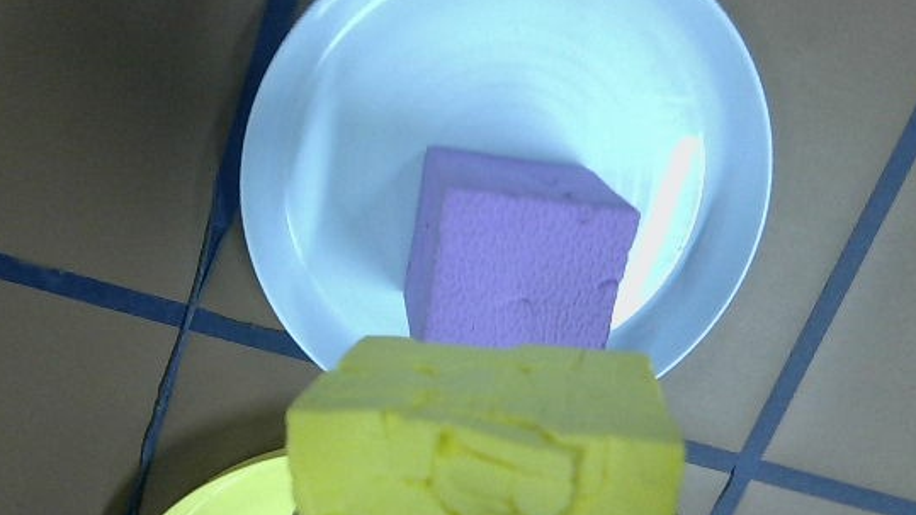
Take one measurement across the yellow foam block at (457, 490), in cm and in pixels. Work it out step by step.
Actual size ≈ 5.8 cm
Opposite edges: (293, 490), (678, 490)
Size in pixels = 678 - 293 = 385 px
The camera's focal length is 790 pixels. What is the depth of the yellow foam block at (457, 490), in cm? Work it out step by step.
Distance = focal length · actual size / size in pixels = 790 · 5.8 / 385 = 11.9 cm
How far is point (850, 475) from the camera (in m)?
0.34
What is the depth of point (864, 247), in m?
0.31
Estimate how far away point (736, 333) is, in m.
0.32
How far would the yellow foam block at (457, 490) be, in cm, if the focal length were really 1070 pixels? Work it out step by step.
Distance = focal length · actual size / size in pixels = 1070 · 5.8 / 385 = 16.1 cm
